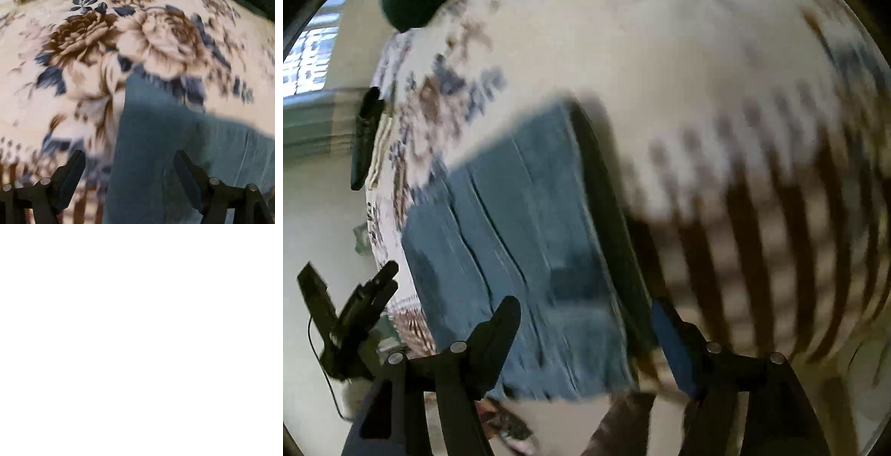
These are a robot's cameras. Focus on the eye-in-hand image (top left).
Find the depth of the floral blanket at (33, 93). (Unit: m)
0.185
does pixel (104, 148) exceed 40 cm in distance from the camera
nope
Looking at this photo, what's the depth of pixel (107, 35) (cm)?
22.9
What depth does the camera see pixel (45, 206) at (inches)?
1.8
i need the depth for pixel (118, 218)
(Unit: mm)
138
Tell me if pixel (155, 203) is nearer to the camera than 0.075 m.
nope
